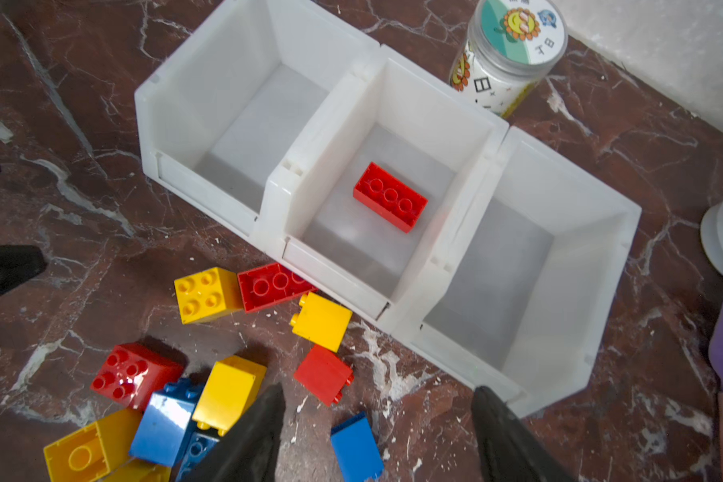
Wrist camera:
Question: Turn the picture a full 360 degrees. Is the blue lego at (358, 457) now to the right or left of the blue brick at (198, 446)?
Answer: Right.

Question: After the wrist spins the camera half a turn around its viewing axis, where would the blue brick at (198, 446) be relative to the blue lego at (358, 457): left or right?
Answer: Right.

